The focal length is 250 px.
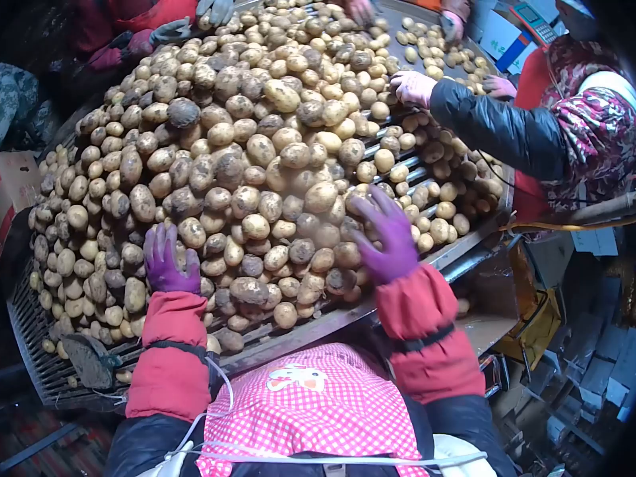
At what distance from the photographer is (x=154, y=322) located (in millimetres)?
329

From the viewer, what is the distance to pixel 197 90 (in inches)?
14.07

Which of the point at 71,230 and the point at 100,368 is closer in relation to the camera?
the point at 71,230

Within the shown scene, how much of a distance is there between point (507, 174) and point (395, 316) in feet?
1.73

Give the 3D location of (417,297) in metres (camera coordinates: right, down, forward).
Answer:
(0.129, 0.075, 0.292)

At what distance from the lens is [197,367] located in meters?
0.31

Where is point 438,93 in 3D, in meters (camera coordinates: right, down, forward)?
(0.235, -0.272, 0.365)

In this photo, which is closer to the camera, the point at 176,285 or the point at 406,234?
the point at 406,234

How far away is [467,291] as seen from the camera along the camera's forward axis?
2.187 feet

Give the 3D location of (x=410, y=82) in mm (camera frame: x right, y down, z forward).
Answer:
(200, -323, 411)

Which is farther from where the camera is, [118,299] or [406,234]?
[118,299]

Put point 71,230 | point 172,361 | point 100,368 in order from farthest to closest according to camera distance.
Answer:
1. point 100,368
2. point 71,230
3. point 172,361

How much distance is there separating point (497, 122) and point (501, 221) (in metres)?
0.28

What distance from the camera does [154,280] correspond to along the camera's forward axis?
0.37 m

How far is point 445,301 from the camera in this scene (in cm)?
29.4

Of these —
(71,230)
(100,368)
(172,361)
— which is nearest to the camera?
(172,361)

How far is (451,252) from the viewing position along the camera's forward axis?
46.0 cm

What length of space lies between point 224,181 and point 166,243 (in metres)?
0.15

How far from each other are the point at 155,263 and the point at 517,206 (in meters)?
0.86

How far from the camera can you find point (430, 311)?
0.29 m

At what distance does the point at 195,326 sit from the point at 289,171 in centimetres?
31.9

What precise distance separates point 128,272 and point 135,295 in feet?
0.17

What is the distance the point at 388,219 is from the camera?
13.57 inches
